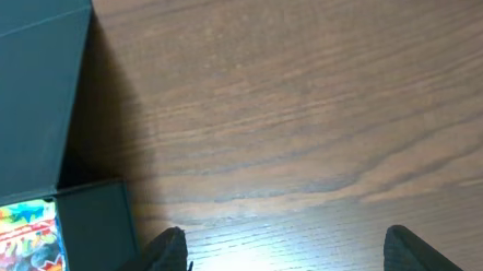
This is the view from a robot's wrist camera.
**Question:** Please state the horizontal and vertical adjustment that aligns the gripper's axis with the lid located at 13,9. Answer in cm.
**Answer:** It's 27.0 centimetres left and 3.0 centimetres up.

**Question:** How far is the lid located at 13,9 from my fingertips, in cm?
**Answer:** That's about 40.0 centimetres.

